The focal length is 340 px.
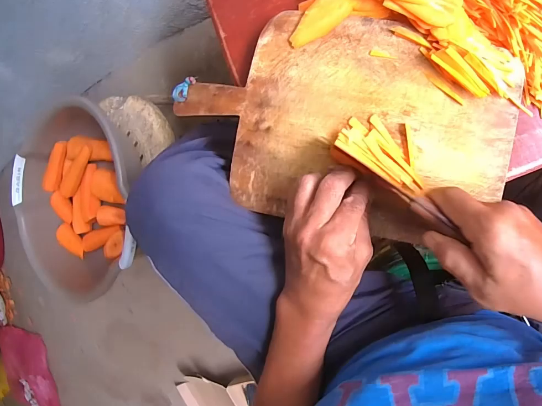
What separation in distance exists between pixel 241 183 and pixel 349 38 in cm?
19.6

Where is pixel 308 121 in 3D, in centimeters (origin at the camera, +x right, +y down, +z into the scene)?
(3.6, -8.6, 35.1)

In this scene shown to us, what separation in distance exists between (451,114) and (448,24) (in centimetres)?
9.7

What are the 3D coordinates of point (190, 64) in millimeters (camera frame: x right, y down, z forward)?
(-254, -390, 903)

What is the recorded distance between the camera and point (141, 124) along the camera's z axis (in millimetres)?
599

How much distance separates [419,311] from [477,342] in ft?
0.309

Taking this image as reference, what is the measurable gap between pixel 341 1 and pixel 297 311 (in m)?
0.328

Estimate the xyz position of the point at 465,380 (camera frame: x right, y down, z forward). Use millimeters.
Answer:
(145, 141, 206)

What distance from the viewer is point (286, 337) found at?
0.323m

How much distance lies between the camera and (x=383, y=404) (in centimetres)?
22.6

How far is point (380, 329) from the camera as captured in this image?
0.353 metres

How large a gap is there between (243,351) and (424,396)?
0.224 metres

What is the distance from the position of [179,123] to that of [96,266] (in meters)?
0.418

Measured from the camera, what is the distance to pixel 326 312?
0.306m

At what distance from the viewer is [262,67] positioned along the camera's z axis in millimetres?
359

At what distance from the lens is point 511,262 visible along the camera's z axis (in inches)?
7.18

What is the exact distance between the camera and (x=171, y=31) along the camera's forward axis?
861 mm

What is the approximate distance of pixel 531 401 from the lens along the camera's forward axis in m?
0.158
